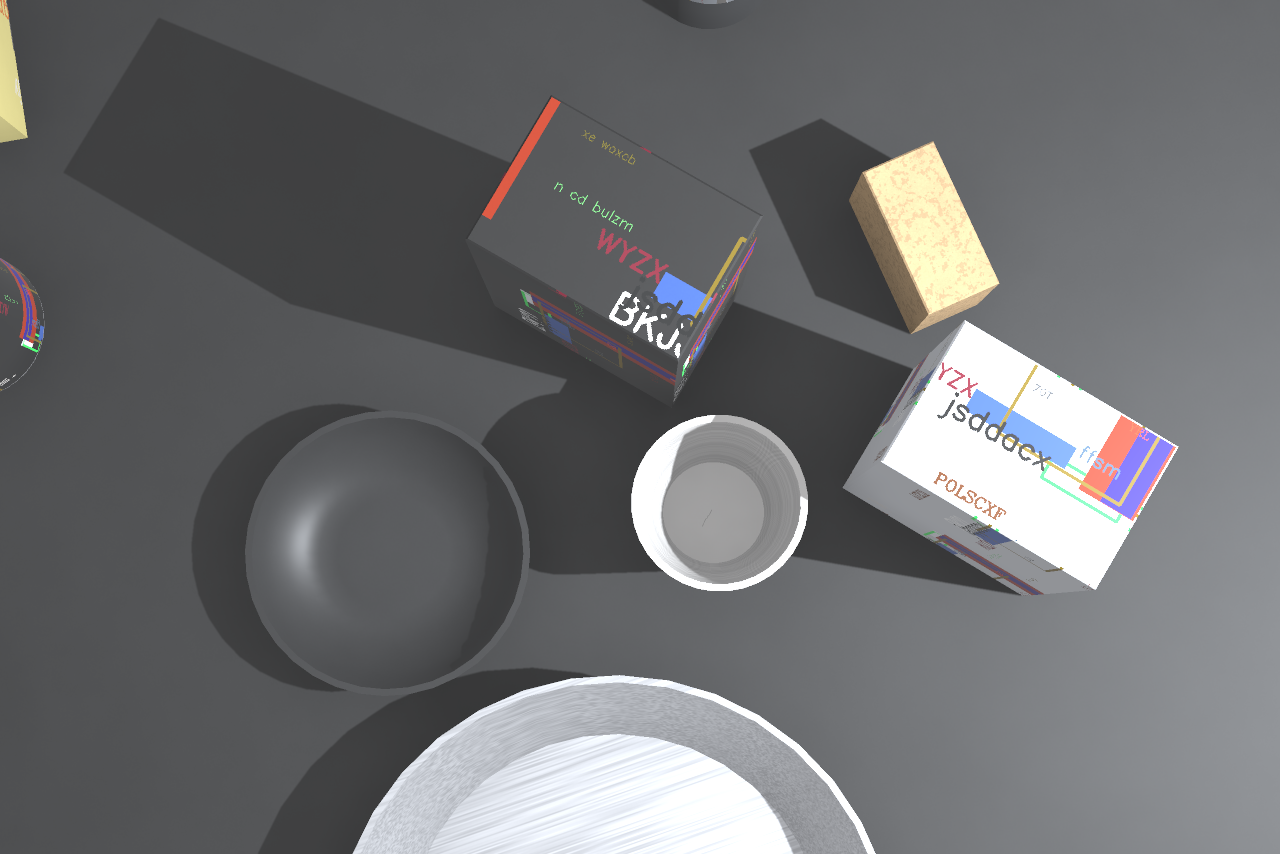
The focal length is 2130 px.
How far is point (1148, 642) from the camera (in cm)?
95.9
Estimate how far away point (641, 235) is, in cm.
80.6
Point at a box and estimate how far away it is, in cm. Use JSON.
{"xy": [612, 250], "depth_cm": 80.5}
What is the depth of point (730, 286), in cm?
86.8
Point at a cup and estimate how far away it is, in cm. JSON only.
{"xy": [719, 503], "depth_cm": 96.1}
